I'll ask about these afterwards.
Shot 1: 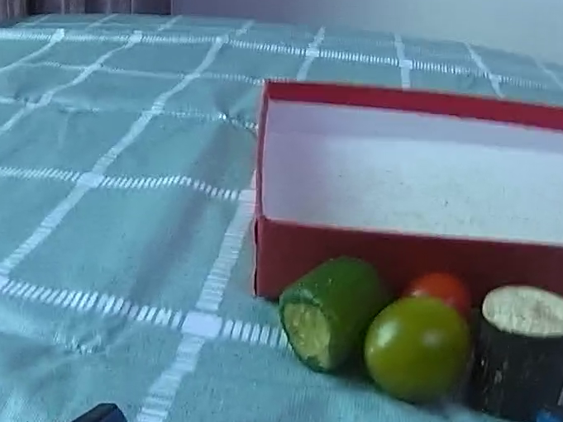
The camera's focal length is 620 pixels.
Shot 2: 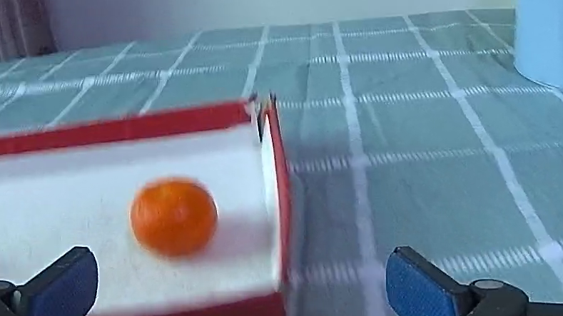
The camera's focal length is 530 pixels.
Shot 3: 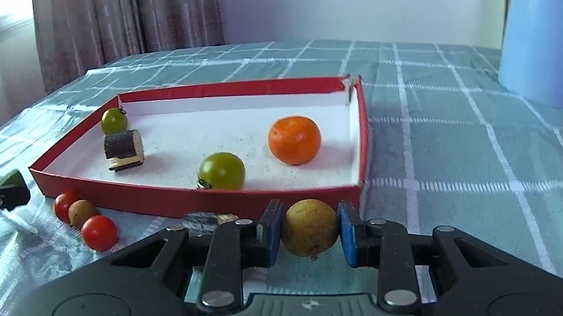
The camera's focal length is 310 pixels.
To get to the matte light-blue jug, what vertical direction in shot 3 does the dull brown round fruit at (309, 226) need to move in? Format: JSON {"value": "up"}
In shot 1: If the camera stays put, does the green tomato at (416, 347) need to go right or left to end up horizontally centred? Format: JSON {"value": "left"}
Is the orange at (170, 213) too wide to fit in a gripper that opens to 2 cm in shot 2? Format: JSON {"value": true}
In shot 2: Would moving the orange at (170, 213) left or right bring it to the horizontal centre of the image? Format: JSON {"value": "right"}
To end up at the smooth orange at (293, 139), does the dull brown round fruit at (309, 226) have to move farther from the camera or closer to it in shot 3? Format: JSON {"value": "farther"}
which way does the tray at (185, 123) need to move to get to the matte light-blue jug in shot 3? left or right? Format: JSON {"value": "right"}
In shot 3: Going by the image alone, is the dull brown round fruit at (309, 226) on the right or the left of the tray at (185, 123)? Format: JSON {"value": "right"}
